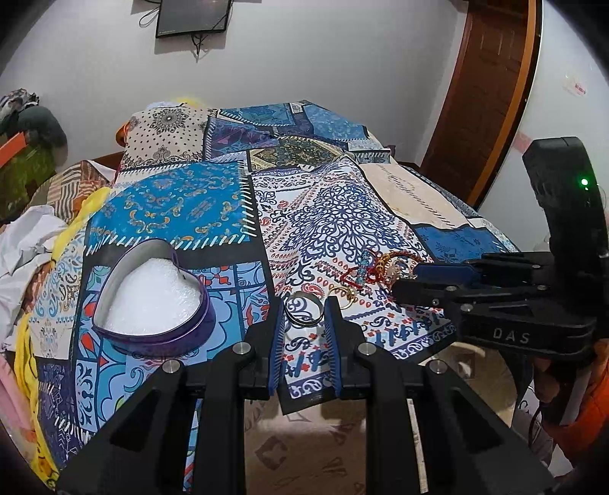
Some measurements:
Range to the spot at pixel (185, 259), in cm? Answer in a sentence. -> Its depth is about 22 cm.
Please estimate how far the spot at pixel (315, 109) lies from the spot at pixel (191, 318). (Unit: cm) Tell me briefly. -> roughly 83 cm
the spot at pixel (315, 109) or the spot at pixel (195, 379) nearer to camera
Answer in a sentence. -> That's the spot at pixel (195, 379).
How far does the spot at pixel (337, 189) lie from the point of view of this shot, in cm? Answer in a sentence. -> Its depth is about 27 cm.
